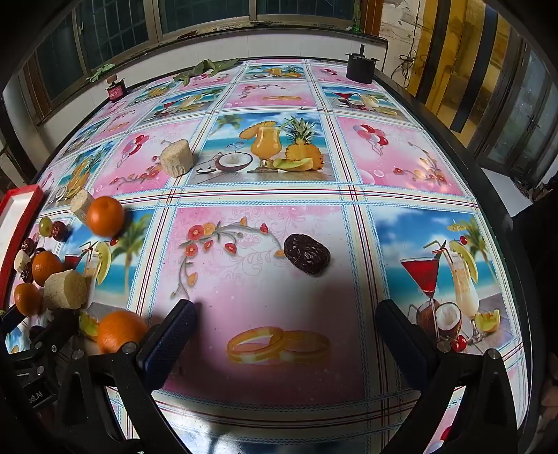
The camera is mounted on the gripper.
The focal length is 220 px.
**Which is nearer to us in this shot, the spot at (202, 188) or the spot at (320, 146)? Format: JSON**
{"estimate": "spot at (202, 188)"}

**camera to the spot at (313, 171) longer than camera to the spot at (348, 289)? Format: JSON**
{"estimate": true}

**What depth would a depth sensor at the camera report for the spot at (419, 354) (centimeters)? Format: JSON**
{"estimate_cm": 6.2}

